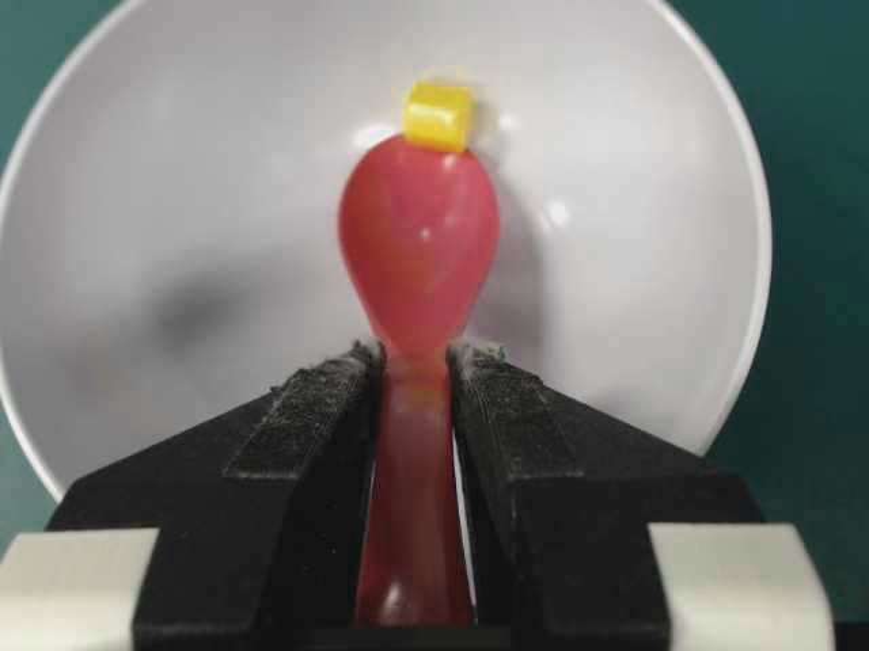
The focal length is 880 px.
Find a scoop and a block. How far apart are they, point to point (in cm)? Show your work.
Scoop: pixel (418, 259), depth ~ 19.1 cm
Block: pixel (437, 114), depth ~ 20.0 cm
Gap across the image ~ 3.4 cm
Depth gap = 20.0 - 19.1 = 0.9 cm
Total distance = sqrt(gap across the image**2 + depth gap**2) = sqrt(3.4**2 + 0.9**2) = 3.5 cm
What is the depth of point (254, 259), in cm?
22.7
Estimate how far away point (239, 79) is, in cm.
21.3
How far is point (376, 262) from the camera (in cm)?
19.2
